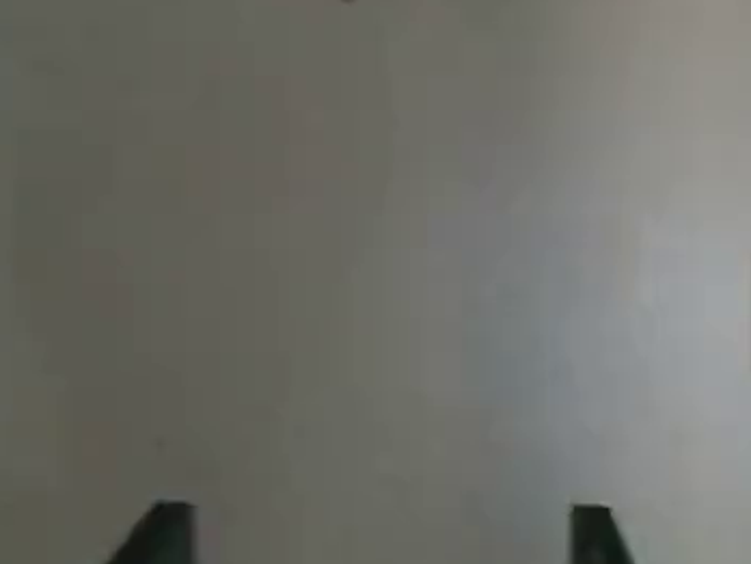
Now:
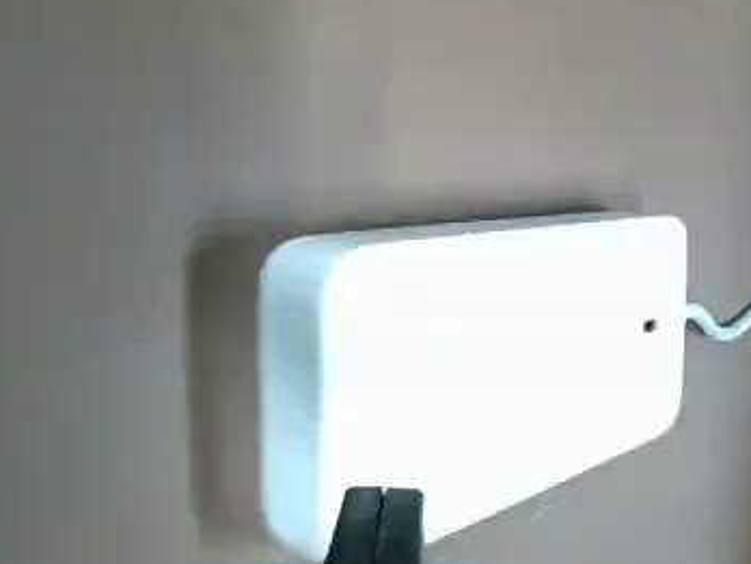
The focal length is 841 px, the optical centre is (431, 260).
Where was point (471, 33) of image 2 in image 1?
out of view
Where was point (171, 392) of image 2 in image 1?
[745, 306]
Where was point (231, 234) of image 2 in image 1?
out of view
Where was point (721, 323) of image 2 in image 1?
out of view
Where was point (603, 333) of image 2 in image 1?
out of view
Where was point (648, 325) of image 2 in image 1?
out of view
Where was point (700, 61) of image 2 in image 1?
out of view
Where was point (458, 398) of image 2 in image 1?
out of view
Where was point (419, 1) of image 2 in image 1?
out of view
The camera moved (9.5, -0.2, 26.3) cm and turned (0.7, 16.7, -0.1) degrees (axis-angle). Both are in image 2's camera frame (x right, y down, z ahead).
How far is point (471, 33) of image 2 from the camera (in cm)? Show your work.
Same point in image 1: out of view, so can't triangulate
Depth by eye ≈ 27.2 cm
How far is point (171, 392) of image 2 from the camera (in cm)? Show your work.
Same point in image 1: (745, 306)
Lens distortion: small
Corrected for the turn = (745, 306) rotated by (-0.7, -16.7, 0.1) degrees = (487, 314)
Disparity in x = 487 - 171 = 316 px
Pixels from centre = 487 - 431 = 56 px
Depth = (focal length × move right - pixels from centre × move ahead) / disparity = (841 × 9.5 - 56 × 26.3) / 316 = (7989.5 - 1472.8) / 316 = 6516.7 / 316 = 20.6 cm
